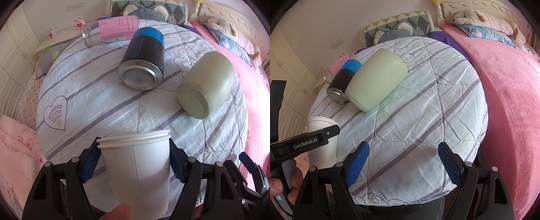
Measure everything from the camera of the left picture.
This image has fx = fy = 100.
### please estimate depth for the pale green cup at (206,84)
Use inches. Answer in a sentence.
The depth is 3.9 inches.

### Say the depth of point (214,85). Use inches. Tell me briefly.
About 3.9 inches.

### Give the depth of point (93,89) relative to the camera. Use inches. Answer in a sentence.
The depth is 6.4 inches.

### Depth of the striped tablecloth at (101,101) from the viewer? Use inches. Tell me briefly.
6.0 inches from the camera.

